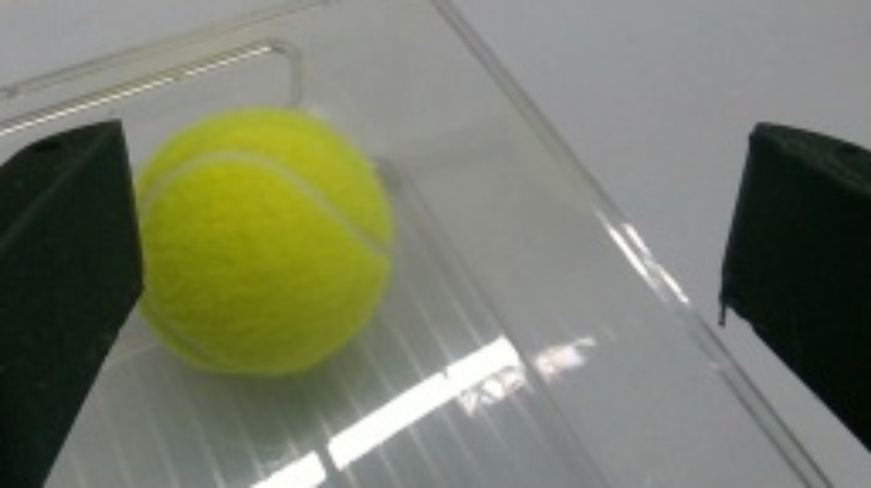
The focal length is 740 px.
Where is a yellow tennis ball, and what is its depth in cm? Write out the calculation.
Location: (262, 238)
Edges: (264, 106), (264, 374)
Apparent size = 374 - 106 = 268 px
Real size ≈ 6.2 cm
Distance from the camera = focal length × real size / apparent size = 740 × 6.2 / 268 = 17.1 cm
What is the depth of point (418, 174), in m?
0.242
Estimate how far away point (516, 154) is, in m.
0.251
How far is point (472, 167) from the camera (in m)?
0.246
